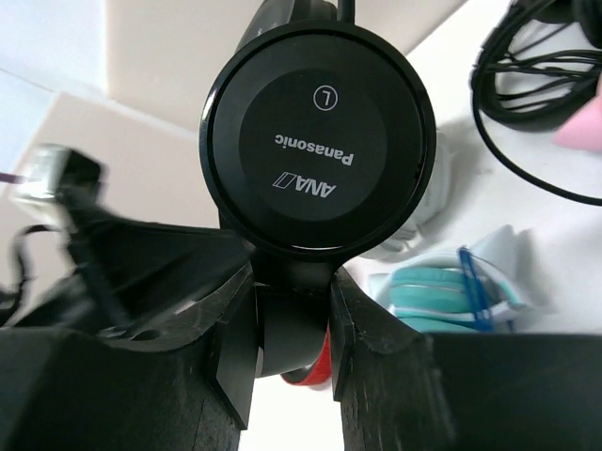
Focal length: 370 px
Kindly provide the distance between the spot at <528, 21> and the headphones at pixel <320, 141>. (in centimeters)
42.4 centimeters.
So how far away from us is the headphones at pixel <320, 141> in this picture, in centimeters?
10.2 centimeters.
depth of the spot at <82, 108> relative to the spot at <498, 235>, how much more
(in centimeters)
48.6 centimeters.
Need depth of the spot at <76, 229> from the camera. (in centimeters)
20.0 centimeters.
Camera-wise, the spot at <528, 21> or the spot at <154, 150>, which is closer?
The spot at <528, 21>.
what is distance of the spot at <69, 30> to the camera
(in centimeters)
69.6 centimeters.
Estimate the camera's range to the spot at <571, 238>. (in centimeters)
30.5 centimeters.
